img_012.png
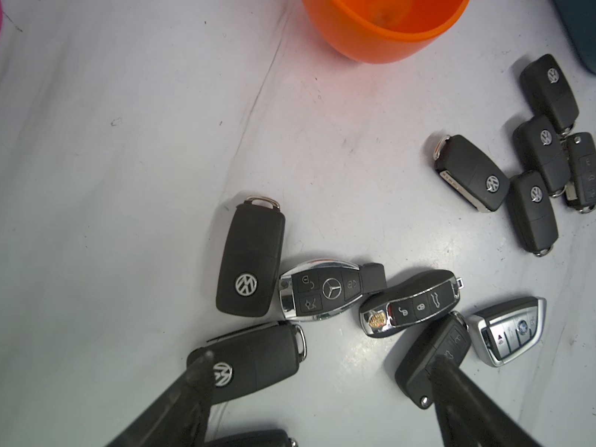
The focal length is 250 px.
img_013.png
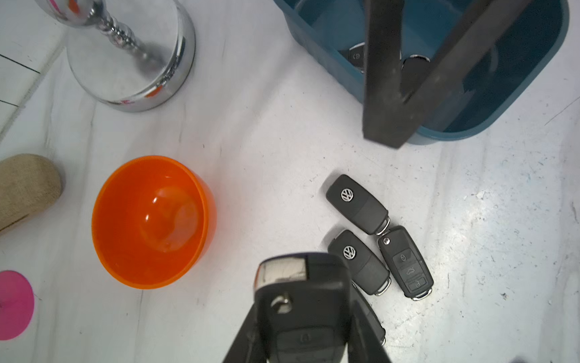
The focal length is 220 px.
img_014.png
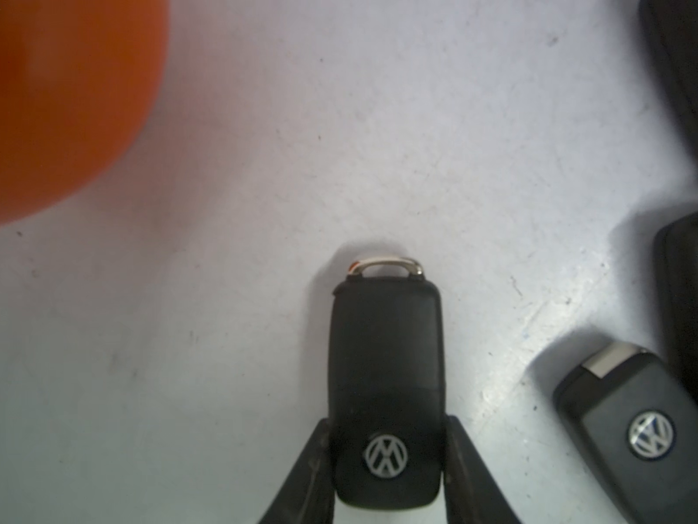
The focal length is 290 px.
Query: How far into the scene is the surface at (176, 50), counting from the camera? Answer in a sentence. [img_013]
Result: In camera coordinates, the surface at (176, 50) has a depth of 26.3cm.
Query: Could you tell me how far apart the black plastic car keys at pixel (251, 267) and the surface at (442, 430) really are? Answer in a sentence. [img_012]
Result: From the black plastic car keys at pixel (251, 267) to the surface at (442, 430) it is 11.2cm.
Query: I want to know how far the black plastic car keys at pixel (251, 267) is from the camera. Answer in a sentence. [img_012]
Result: From where the picture was taken, the black plastic car keys at pixel (251, 267) is about 15.2cm away.
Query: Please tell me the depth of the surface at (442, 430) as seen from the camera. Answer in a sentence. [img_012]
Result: From the lens, the surface at (442, 430) is about 8.1cm away.
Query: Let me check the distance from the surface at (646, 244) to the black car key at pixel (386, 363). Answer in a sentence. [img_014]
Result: Between the surface at (646, 244) and the black car key at pixel (386, 363), the distance is 8.8cm.
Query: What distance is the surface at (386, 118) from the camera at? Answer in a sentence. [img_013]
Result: The distance from the camera to the surface at (386, 118) is 7.8cm.
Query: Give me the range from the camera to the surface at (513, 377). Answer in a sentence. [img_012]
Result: The distance from the camera to the surface at (513, 377) is 20.2cm.
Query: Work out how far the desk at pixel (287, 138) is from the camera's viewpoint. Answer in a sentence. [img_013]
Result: The desk at pixel (287, 138) sits 25.3cm from the camera.
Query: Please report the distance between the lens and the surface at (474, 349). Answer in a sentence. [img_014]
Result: The surface at (474, 349) is at a depth of 9.2cm.
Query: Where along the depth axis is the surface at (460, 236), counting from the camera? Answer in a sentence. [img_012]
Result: The surface at (460, 236) is at a depth of 19.7cm.
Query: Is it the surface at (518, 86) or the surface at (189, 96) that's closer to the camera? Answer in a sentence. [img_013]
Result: Of the surface at (518, 86) and the surface at (189, 96), the lower depth value goes to the surface at (518, 86).
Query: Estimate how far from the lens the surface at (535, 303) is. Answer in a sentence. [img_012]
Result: From the lens, the surface at (535, 303) is about 19.5cm away.
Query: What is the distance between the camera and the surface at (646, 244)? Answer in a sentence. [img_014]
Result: The z-distance from the camera to the surface at (646, 244) is 8.2cm.
